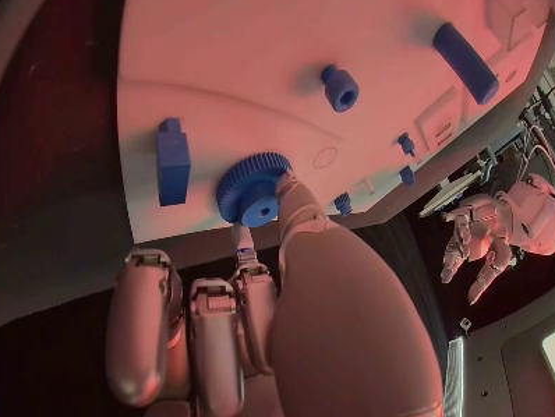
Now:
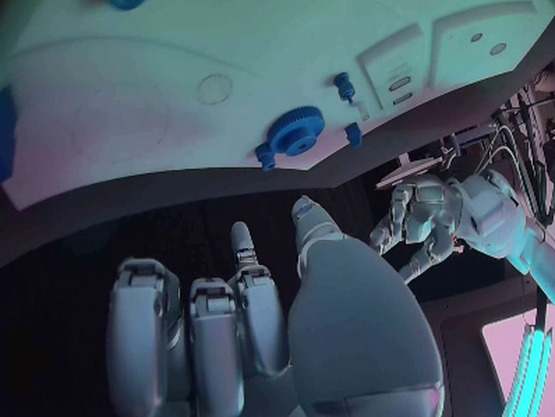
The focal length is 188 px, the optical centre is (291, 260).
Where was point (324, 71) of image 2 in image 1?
[393, 134]
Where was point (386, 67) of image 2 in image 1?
[434, 121]
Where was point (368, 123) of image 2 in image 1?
[418, 162]
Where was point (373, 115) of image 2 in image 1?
[423, 157]
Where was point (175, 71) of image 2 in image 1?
[307, 146]
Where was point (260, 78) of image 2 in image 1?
[354, 148]
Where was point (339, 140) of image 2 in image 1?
[394, 182]
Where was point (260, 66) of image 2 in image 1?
[356, 139]
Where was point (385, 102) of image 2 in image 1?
[432, 145]
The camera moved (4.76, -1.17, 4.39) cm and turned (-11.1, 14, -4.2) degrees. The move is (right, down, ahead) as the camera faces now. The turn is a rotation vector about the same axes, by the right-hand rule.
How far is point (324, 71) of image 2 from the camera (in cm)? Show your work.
Same point in image 1: (393, 134)
Lens distortion: too large to triangulate
Depth by eye ≈ 11.3 cm
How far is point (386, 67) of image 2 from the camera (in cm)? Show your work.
Same point in image 1: (434, 121)
Lens distortion: too large to triangulate
Depth by eye ≈ 10.9 cm
